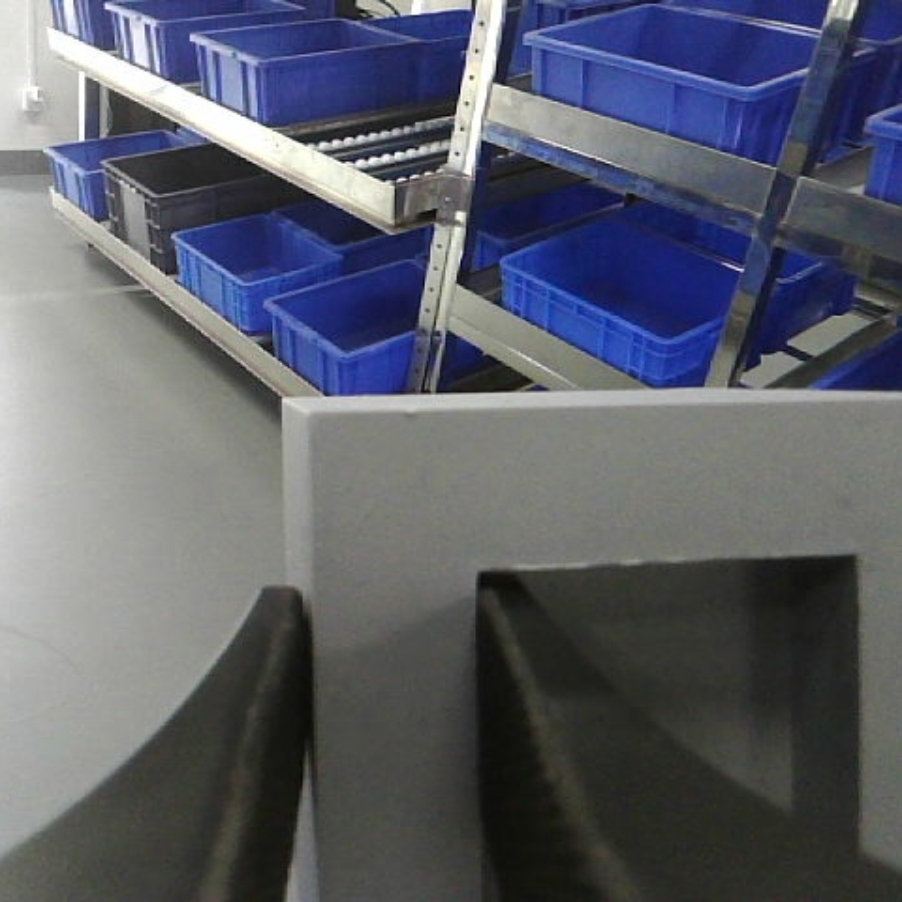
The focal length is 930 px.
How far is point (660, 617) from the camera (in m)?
0.13
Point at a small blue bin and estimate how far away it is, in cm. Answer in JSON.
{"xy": [290, 74], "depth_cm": 208.2}
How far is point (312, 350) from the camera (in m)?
2.08
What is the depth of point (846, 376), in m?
1.41
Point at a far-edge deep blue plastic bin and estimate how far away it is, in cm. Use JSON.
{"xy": [632, 295], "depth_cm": 192.0}
